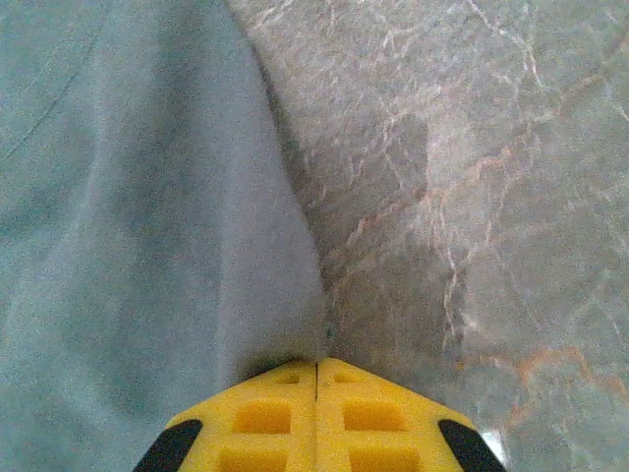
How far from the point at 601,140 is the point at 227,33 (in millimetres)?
89

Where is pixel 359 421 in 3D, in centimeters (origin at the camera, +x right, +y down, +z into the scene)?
(0.8, 3.6, 7.2)

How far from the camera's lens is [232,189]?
95mm

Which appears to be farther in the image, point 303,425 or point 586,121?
point 586,121

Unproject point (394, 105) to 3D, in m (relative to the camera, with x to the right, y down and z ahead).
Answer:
(0.018, -0.029, 0.089)

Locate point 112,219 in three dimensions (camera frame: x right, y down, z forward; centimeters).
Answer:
(-5.3, -0.3, 9.8)

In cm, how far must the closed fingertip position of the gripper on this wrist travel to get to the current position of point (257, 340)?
1.8

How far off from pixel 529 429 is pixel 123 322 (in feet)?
0.36

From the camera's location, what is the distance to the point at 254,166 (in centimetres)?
9.2

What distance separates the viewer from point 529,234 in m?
0.09

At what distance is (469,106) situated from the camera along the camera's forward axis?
87 mm

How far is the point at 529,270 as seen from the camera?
0.09 metres

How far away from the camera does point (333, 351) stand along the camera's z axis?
0.332 ft

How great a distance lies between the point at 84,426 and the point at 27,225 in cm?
5.9

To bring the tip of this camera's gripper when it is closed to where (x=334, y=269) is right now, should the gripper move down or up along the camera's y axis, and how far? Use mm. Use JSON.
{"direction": "up", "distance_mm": 26}

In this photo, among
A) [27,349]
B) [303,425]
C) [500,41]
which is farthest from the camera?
[27,349]

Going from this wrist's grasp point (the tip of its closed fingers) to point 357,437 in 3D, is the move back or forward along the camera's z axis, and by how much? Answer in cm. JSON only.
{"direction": "back", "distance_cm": 3.4}

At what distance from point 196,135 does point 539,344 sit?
0.10m

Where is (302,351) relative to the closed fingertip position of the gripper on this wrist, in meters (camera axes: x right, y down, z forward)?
(-0.004, -0.006, 0.002)

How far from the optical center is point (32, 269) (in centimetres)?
10.4

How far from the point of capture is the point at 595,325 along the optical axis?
9.2 centimetres

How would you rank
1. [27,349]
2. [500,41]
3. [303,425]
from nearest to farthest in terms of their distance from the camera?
[303,425] → [500,41] → [27,349]

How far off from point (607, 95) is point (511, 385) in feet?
0.24

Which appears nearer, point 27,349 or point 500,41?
point 500,41

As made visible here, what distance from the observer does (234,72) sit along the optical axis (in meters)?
0.09

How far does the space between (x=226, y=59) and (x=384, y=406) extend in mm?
83
